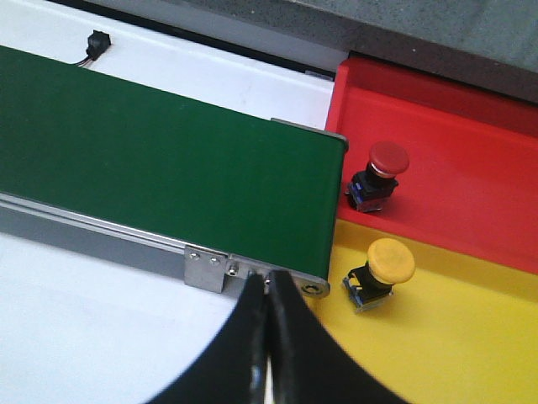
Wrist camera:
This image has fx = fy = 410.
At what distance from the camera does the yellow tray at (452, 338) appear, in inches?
14.5 inches
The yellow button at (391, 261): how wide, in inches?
1.4 inches
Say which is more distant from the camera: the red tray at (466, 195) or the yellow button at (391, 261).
The red tray
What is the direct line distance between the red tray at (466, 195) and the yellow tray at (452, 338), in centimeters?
17.2 centimeters
